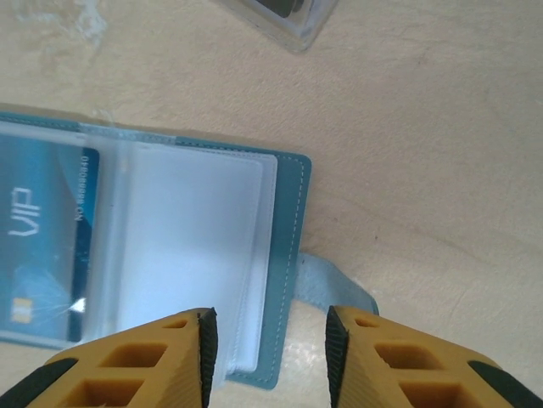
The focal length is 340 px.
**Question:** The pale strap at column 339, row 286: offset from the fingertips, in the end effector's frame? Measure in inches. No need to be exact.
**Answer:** right: 1 / down: 1 / forward: 2

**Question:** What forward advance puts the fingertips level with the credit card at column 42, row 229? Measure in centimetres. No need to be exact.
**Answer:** 5

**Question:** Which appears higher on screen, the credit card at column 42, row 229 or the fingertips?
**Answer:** the credit card at column 42, row 229

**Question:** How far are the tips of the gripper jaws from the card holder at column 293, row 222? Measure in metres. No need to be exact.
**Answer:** 0.06

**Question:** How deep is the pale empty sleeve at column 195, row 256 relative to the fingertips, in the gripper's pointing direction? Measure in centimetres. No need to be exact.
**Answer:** 5

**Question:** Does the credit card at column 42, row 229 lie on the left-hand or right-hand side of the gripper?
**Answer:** left

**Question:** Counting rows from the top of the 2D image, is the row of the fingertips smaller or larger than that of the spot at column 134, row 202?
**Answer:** larger

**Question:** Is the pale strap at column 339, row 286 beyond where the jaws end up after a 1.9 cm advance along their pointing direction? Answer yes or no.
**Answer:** yes

